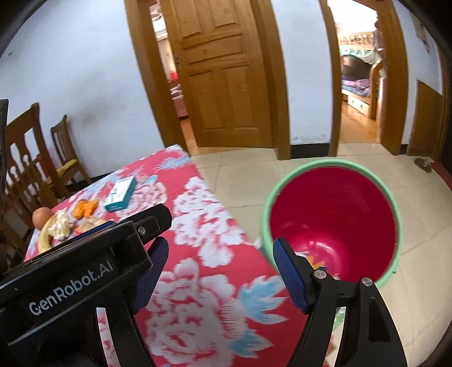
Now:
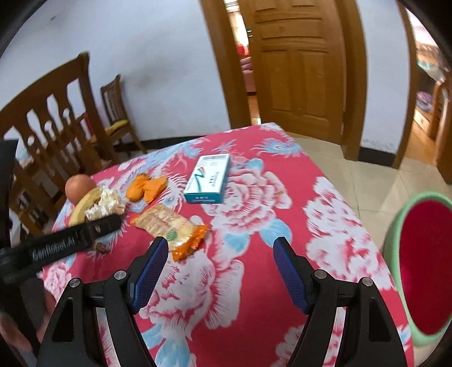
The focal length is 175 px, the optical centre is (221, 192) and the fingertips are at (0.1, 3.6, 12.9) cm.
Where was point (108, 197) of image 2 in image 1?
[62, 217]
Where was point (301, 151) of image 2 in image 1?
[186, 162]
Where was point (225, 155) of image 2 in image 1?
[131, 177]
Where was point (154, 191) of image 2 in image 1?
[89, 209]
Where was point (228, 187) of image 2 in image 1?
[131, 197]
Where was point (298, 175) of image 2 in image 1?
[178, 179]
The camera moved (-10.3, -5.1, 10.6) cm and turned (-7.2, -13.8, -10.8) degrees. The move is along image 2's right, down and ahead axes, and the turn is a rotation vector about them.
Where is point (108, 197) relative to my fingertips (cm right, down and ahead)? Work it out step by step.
Same point in image 1: (62, 217)
Lens distortion: too large to triangulate
Depth ≈ 22.5 cm
Right of the camera ≈ -17.1 cm
Down from the camera ≈ 0.7 cm
From the fingertips = (right, down, depth) - fingertips = (-17.1, 0.7, 22.5) - (0.1, 3.6, 12.9) = (-17.2, -2.9, 9.6) cm
Would closing now pinch that exact spot? no
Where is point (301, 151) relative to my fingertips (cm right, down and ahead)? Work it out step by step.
Same point in image 1: (186, 162)
Lens distortion: too large to triangulate
Depth ≈ 27.1 cm
Right of the camera ≈ 13.5 cm
Down from the camera ≈ -7.0 cm
From the fingertips = (right, down, depth) - fingertips = (13.5, -7.0, 27.1) - (0.1, 3.6, 12.9) = (13.4, -10.6, 14.2) cm
Would closing now pinch that exact spot? no
